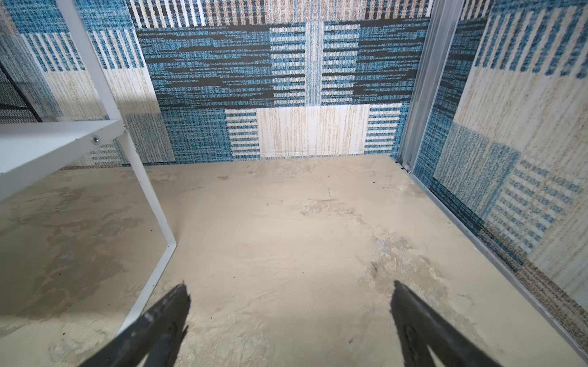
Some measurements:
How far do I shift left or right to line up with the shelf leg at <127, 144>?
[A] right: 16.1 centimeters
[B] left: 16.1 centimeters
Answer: B
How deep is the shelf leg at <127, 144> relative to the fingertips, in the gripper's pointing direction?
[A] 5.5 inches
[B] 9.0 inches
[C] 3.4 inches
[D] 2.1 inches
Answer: A
